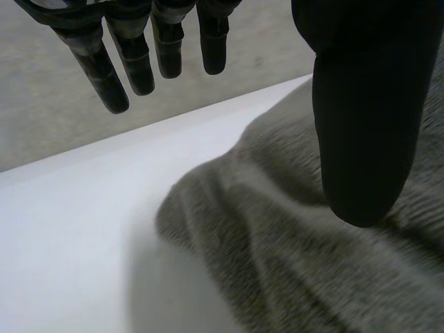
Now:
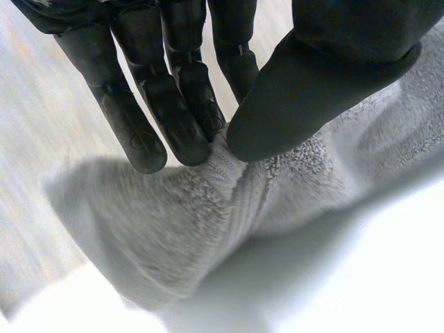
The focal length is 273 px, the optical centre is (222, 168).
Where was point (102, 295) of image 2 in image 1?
[21, 177]
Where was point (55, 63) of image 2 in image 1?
out of view
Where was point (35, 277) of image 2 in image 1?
out of view
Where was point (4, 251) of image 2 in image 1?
out of view
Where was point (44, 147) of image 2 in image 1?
out of view
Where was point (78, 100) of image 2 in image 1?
out of view
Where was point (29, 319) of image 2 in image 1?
out of view
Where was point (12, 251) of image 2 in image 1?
out of view
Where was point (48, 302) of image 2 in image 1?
out of view
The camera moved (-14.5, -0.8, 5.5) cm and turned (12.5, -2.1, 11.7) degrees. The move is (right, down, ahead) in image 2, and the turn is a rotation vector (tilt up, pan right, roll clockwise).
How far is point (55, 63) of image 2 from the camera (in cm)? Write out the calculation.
Match in image 1: out of view, so can't triangulate
Depth by eye: about 51.0 cm
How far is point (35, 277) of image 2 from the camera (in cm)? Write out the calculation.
Match in image 1: out of view, so can't triangulate
Depth by eye: about 52.5 cm
